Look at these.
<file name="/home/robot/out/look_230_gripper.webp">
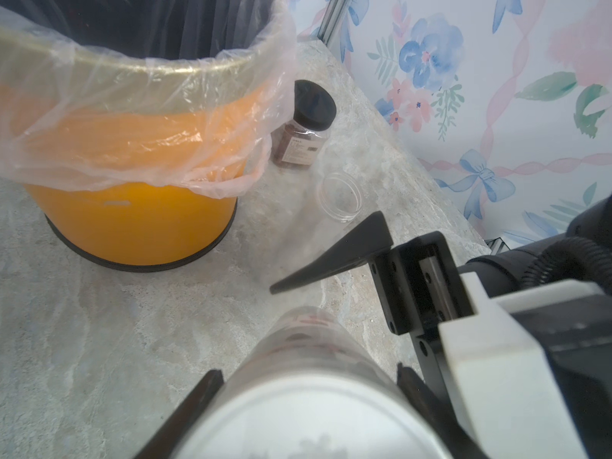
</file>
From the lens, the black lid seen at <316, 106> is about 40.8 centimeters away.
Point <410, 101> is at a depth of 68.2 centimeters.
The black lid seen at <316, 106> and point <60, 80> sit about 33.9 centimeters from each other.
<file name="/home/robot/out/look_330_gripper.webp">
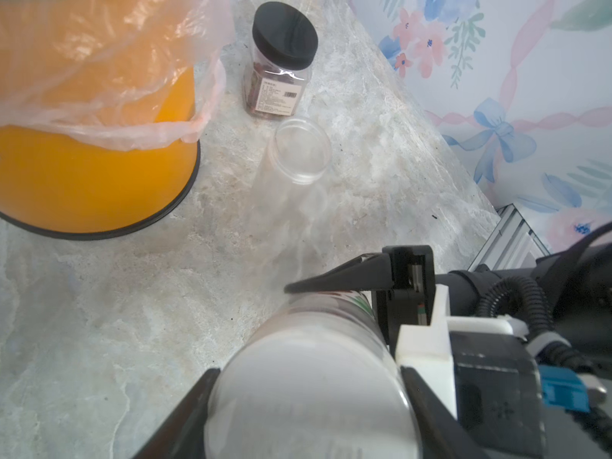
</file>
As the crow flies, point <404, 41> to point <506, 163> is 34.9 centimeters.
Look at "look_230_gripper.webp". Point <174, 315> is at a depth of 31.8 centimeters.
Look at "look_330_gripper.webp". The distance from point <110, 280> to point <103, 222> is 6.2 centimeters.
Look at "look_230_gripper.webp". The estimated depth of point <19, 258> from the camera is 28.4 centimeters.
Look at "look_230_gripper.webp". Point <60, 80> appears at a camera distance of 11.6 centimeters.
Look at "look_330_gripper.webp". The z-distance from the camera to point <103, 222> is 26.7 centimeters.
